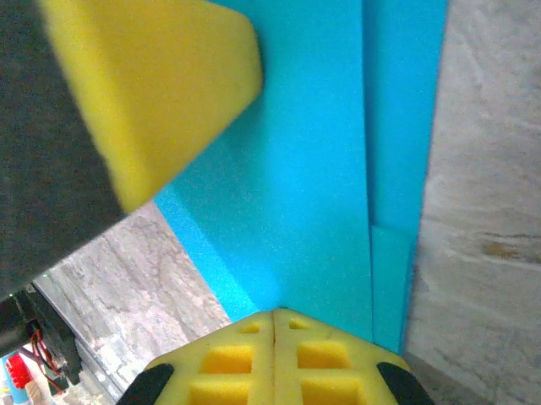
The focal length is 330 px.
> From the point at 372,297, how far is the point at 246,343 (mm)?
29 millimetres
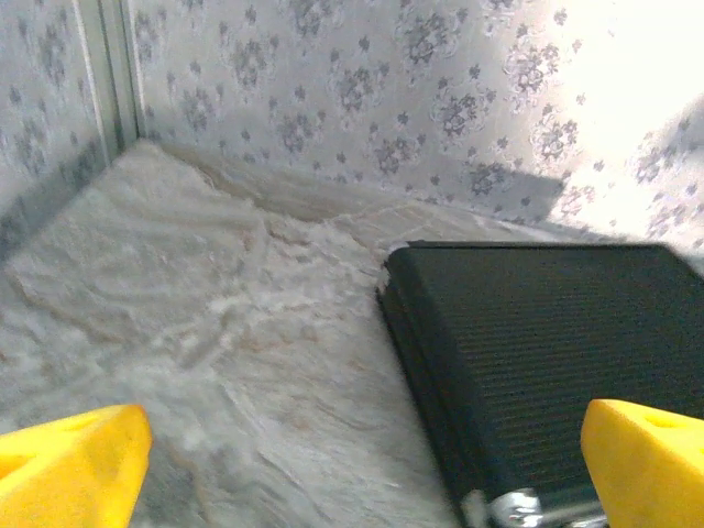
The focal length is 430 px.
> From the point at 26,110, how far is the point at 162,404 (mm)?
287 millimetres
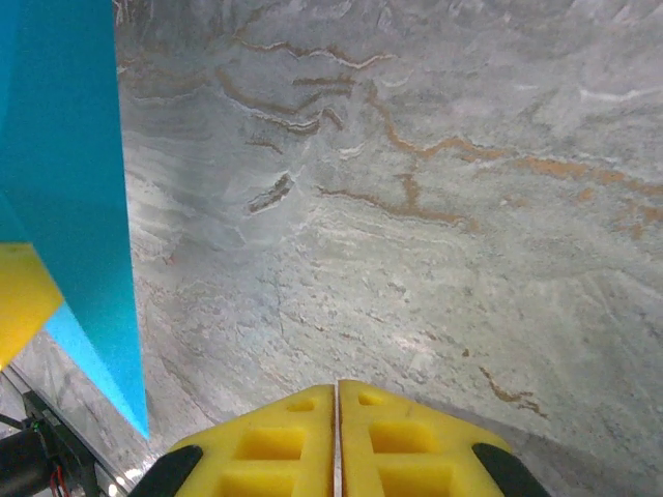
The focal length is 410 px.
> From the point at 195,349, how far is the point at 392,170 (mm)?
134 millimetres
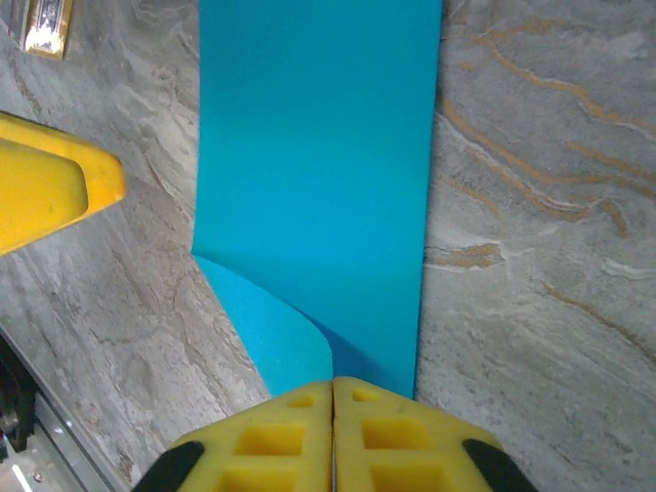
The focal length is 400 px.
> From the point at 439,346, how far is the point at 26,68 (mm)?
301 millimetres
